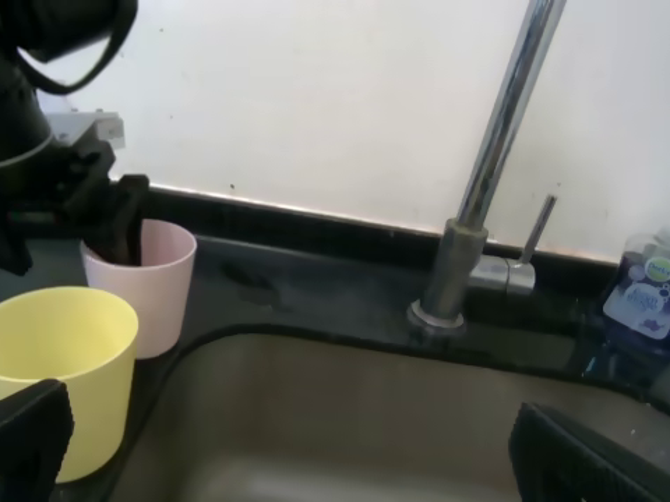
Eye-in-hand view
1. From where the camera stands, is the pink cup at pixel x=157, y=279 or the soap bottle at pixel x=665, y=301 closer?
the pink cup
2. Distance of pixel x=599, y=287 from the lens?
53.1 centimeters
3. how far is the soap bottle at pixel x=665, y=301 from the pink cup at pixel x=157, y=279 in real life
44.3 centimeters
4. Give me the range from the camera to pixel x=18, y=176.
23.8 centimeters
